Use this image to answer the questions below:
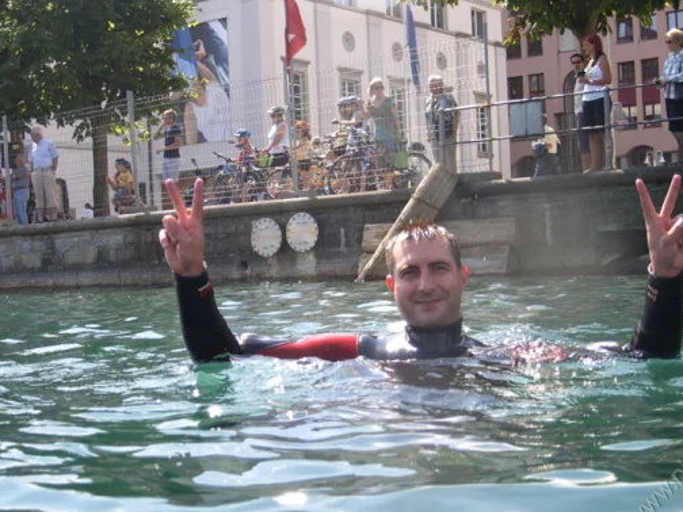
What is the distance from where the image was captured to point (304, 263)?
1583cm

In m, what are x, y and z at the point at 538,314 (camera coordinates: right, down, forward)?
(1.64, 0.49, 9.09)

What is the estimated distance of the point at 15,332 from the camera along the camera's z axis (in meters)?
9.92

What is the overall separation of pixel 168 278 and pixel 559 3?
23.4ft

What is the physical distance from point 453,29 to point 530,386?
40.4 m

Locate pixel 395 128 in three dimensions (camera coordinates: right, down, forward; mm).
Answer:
(761, -1822, 15543)

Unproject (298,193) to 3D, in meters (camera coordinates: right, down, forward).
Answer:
(-0.63, -0.94, 16.22)

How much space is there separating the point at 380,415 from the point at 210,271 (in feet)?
39.5

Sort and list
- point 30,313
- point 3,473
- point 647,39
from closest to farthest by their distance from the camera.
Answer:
point 3,473, point 30,313, point 647,39

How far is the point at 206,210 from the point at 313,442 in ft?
41.8

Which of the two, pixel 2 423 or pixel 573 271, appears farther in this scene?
pixel 573 271

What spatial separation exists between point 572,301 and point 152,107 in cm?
986

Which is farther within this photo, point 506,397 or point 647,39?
point 647,39

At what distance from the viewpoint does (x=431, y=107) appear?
15101 millimetres

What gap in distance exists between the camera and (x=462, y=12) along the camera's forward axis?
147ft

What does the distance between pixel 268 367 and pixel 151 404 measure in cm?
71

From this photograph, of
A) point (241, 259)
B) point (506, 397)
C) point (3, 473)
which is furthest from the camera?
point (241, 259)

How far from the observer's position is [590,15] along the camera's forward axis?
1527cm

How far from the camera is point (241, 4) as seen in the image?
32.8m

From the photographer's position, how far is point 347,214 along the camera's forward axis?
1553cm

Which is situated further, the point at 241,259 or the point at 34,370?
the point at 241,259

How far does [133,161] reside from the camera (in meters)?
17.7

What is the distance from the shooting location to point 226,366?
5.60 m
